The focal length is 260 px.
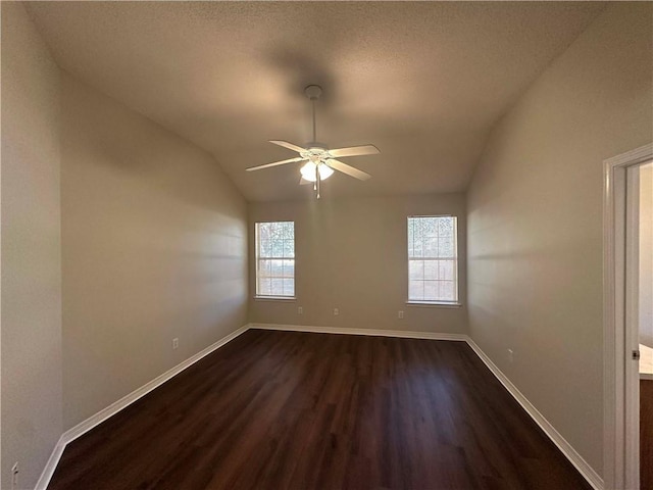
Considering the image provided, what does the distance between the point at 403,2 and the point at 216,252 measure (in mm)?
3680

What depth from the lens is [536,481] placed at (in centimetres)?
165

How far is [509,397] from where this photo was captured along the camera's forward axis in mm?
2596

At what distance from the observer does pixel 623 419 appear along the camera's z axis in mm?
1469

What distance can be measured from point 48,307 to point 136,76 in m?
1.85

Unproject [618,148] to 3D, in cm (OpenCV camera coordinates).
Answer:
(165, -54, 145)

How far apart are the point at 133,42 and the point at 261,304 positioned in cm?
420

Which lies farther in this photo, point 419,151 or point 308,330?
point 308,330

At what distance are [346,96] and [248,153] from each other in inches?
74.3

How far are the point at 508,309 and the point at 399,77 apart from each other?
2552 millimetres

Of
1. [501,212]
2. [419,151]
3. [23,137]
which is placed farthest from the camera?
[419,151]

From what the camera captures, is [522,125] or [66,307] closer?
[66,307]

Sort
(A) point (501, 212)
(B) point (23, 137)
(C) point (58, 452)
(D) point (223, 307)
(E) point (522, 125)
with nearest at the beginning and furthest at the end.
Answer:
(B) point (23, 137) < (C) point (58, 452) < (E) point (522, 125) < (A) point (501, 212) < (D) point (223, 307)

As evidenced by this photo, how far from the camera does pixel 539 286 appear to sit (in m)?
2.16

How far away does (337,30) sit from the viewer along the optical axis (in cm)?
163

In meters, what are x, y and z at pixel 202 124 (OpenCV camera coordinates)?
(-1.41, -1.37, 2.91)

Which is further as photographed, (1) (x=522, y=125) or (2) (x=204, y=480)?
(1) (x=522, y=125)

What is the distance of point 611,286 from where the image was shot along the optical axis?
150cm

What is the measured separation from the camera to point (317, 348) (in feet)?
13.0

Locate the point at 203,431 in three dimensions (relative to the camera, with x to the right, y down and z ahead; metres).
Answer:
(-1.02, 1.55, 2.14)

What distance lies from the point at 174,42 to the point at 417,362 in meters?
4.10

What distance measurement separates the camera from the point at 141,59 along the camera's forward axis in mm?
1884

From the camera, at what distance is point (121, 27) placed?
1610 mm
